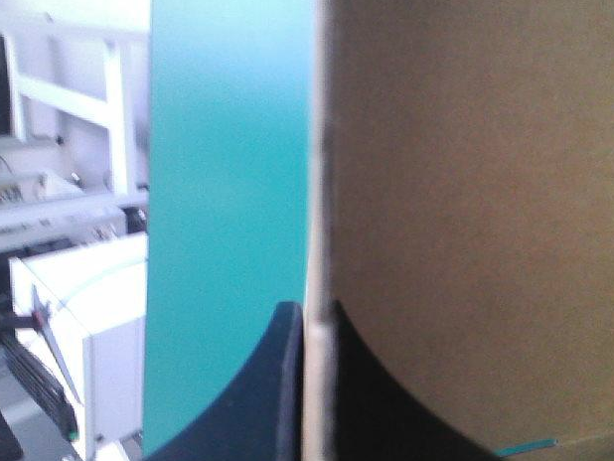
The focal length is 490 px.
> The spot at <249, 383> and the spot at <423, 422>: distance (inches)?
approx. 1.1 in
> Find how much deeper the spot at <282, 358> is than the spot at <470, 447> in this image. Answer in inches.
approx. 1.0 in
> Tell me the distance from the viewpoint to the spot at <450, 449>. Answer in inches.
approx. 2.5 in
> Estimate depth: the spot at <249, 383>. Answer in inches.
approx. 3.2 in
> Judging from the image, how far is the spot at <450, 449> from the spot at <338, 437> (inches)?
approx. 0.6 in
